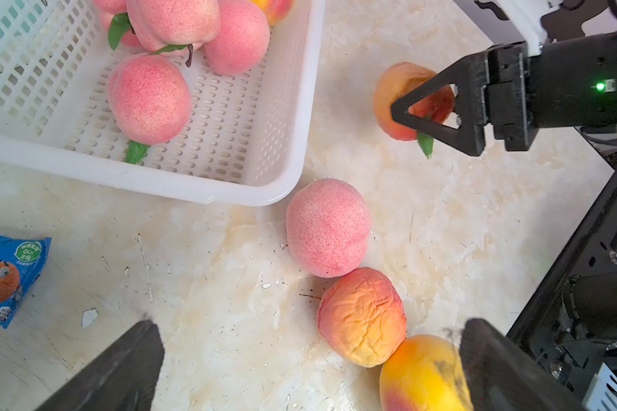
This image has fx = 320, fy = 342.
Query: If a horizontal line swept down the image from its top edge, which would it touch first, the wrinkled peach @ 359,317 or the speckled pink peach @ 327,211?
Result: The speckled pink peach
Query: If the image were mistakenly rotated 180 degrees, which side of centre would the white basket @ 3,95 land on, left or right?
Result: Right
